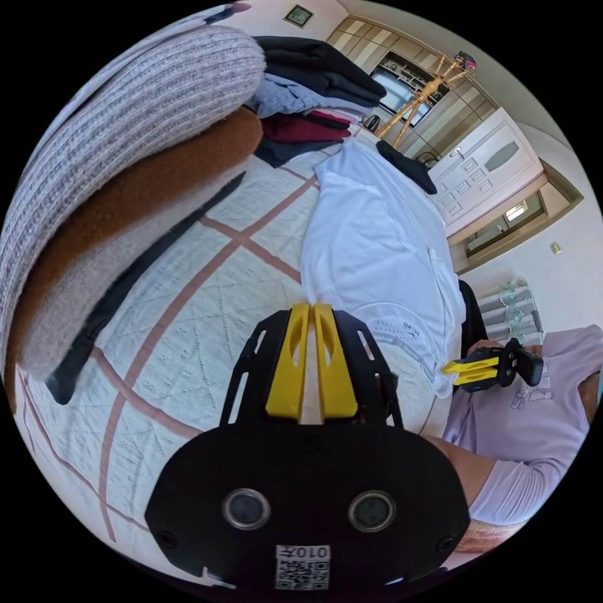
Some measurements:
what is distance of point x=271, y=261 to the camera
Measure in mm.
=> 200 mm
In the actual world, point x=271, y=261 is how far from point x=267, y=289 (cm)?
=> 3.7 cm
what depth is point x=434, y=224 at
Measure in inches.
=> 19.4 in
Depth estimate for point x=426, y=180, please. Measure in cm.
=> 58.6 cm
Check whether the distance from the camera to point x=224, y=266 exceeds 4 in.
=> yes
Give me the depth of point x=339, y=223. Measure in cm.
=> 26.6 cm
